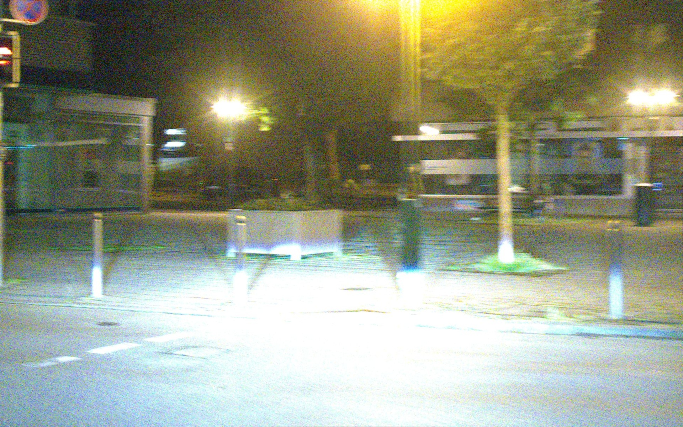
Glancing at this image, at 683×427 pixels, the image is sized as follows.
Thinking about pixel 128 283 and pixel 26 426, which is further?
pixel 128 283

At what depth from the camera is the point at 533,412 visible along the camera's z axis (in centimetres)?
769

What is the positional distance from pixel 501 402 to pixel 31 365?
3.61m

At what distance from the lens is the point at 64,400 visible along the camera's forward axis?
7848mm

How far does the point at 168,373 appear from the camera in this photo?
8.91 meters

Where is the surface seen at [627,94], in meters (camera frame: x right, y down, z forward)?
(9.02, -3.55, 38.13)

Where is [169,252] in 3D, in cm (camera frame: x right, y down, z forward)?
(-266, 67, 1909)

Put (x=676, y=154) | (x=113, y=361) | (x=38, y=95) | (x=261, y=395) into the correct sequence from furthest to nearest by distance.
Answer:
(x=676, y=154)
(x=38, y=95)
(x=113, y=361)
(x=261, y=395)

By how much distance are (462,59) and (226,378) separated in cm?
845

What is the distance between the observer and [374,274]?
1554 centimetres

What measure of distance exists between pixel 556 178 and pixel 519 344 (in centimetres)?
3117

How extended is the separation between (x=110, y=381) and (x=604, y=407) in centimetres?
339

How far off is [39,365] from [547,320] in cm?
473

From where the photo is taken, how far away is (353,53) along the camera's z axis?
1506 inches

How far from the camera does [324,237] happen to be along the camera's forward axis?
714 inches

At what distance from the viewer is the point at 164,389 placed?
27.1 ft

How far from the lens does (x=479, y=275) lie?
622 inches

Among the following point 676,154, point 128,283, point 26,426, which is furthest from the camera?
point 676,154

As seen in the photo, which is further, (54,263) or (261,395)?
(54,263)

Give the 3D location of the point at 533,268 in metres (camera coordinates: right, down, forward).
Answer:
(2.61, 0.79, 16.35)

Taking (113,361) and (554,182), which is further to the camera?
(554,182)

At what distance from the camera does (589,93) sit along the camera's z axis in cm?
3285

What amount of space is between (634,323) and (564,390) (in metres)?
3.05
